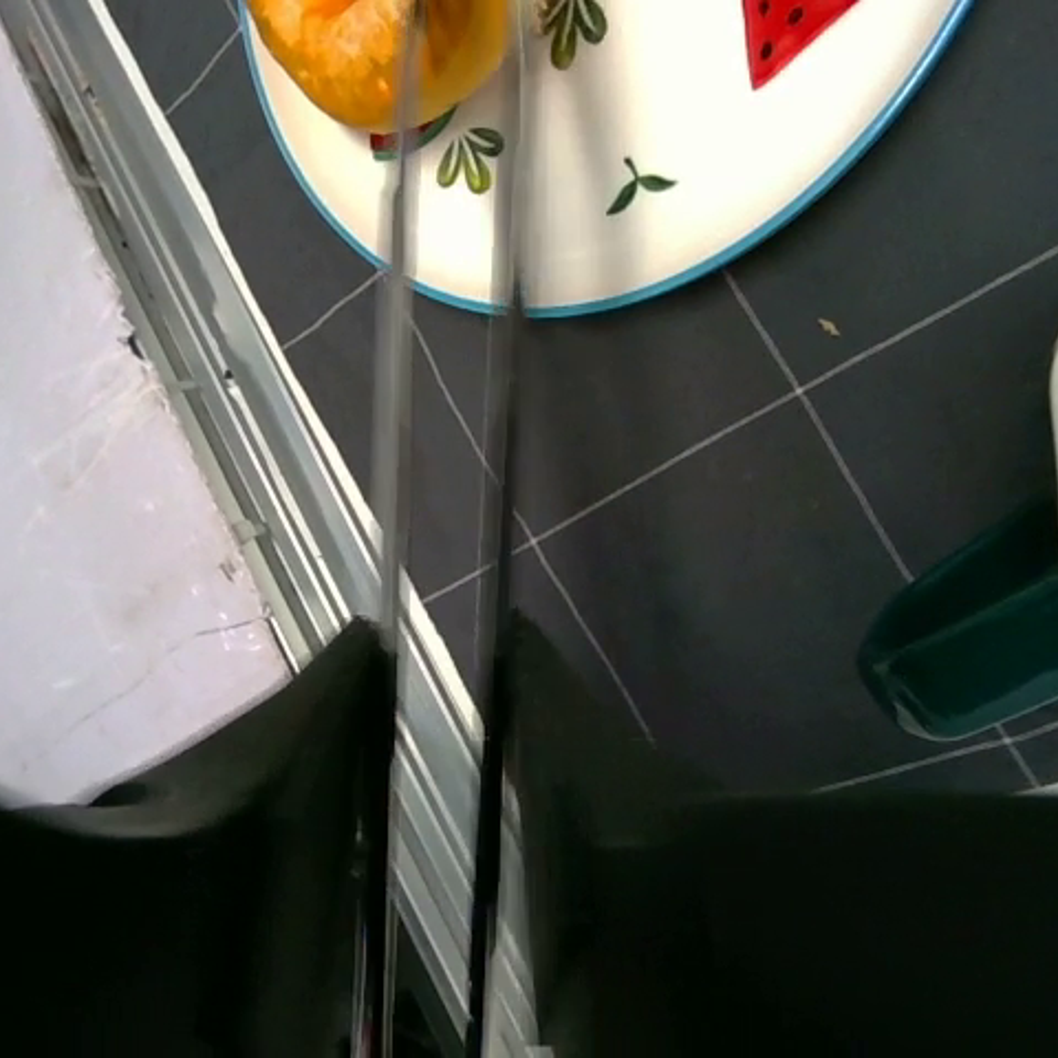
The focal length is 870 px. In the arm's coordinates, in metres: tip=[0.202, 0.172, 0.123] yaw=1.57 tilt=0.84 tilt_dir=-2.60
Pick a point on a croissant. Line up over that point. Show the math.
Croissant: pixel (336, 45)
Spot straight below the gripper: (656, 536)
Offset right in the picture ≈ -0.075 m
Offset up in the picture ≈ 0.126 m
Picture right, in the arm's axes = (cos(yaw), sin(yaw)) = (cos(1.57), sin(1.57)) = (0.001, 1.000)
Picture up, in the arm's axes = (-sin(yaw), cos(yaw)) = (-1.000, 0.001)
Move = offset right · picture right + offset up · picture up = -0.075 · (0.001, 1.000) + 0.126 · (-1.000, 0.001) = (-0.126, -0.075) m
Goal = tip + move = (0.202, 0.172) + (-0.126, -0.075) = (0.076, 0.097) m
Length of the move = √((-0.126)² + (-0.075)²) = 0.147 m
Lined up to begin with (within 0.02 m)? 0.147 ≥ 0.02, so no
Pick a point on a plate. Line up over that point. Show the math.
Plate: pixel (673, 164)
Spot straight below the gripper: (656, 536)
Offset right in the picture ≈ 0.003 m
Offset up in the picture ≈ 0.096 m
Picture right, in the arm's axes = (cos(yaw), sin(yaw)) = (cos(1.57), sin(1.57)) = (0.001, 1.000)
Picture up, in the arm's axes = (-sin(yaw), cos(yaw)) = (-1.000, 0.001)
Move = offset right · picture right + offset up · picture up = 0.003 · (0.001, 1.000) + 0.096 · (-1.000, 0.001) = (-0.096, 0.003) m
Goal = tip + move = (0.202, 0.172) + (-0.096, 0.003) = (0.106, 0.175) m
Length of the move = √((-0.096)² + 0.003²) = 0.096 m
Lined up to begin with (within 0.02 m)? 0.096 ≥ 0.02, so no
